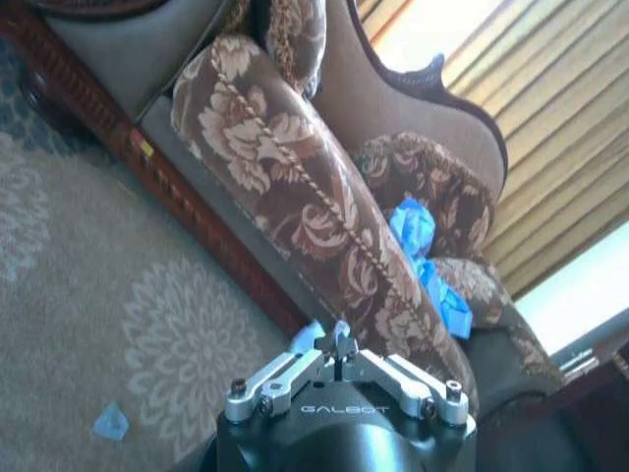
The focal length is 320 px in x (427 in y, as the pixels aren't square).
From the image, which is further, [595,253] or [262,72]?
[595,253]

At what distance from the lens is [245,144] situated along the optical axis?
707mm

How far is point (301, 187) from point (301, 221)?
66mm

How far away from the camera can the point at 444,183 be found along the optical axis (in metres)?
1.543

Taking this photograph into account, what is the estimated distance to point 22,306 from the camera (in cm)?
55.2

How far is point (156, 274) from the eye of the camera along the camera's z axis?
81.5 cm

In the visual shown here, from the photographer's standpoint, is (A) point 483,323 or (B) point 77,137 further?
(A) point 483,323

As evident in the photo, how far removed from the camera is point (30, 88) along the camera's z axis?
2.422 feet

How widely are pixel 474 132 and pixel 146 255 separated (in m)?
1.684

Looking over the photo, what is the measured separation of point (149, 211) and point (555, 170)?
2879 millimetres

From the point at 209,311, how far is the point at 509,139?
2.414m

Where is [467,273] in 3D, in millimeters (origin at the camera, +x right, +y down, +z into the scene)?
(685, 120, 1474)

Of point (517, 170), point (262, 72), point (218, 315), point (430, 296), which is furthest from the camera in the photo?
point (517, 170)

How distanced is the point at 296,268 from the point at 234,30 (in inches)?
17.73

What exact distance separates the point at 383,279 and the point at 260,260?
0.353m

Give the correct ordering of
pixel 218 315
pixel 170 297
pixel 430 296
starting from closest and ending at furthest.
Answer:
pixel 170 297 → pixel 218 315 → pixel 430 296

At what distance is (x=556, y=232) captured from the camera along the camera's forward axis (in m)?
2.758

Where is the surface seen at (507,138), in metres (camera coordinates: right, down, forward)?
(1.425, -0.573, 2.407)

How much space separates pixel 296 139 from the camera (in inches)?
29.42

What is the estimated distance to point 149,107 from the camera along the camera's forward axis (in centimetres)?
73.9

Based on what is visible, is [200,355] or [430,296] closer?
[200,355]

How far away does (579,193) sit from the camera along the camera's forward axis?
2587mm

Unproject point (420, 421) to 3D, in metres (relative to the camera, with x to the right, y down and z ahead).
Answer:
(0.039, 0.053, 0.124)
